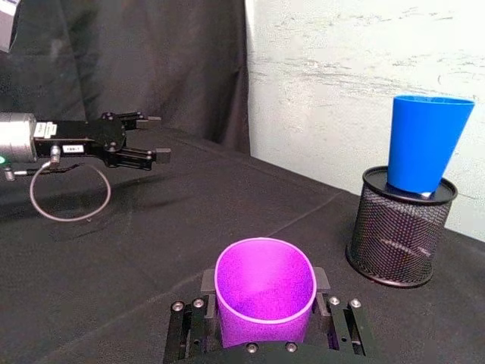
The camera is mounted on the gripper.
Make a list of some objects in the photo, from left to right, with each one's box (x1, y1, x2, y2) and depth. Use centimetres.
1. black mesh pen holder: [346, 167, 458, 287]; 27.6 cm
2. blue cup: [388, 96, 474, 193]; 24.8 cm

